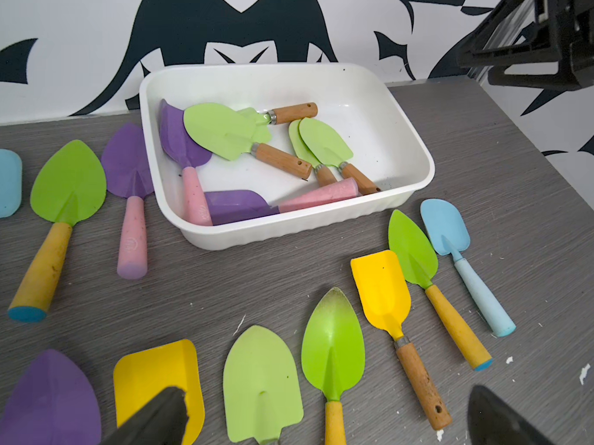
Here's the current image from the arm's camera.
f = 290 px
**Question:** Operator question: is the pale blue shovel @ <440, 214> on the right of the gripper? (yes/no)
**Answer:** Yes.

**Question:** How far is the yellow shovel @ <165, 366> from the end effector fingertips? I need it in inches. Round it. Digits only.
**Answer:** 9

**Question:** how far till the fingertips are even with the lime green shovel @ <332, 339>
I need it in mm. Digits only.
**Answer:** 181

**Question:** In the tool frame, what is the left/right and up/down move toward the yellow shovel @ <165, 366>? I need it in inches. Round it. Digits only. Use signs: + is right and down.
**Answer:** [-6, 5]

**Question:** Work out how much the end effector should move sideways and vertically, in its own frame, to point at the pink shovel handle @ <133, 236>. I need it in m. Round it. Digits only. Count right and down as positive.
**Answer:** [-0.20, 0.05]

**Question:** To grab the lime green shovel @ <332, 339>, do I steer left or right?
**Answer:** right

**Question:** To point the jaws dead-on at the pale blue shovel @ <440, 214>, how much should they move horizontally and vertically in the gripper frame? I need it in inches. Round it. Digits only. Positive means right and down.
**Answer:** [7, 3]

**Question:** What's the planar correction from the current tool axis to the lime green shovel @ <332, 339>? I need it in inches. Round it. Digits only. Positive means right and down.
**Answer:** [1, 6]

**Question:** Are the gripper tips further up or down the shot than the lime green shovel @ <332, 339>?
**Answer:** Down.

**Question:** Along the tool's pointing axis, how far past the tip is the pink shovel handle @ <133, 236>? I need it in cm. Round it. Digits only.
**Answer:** 21

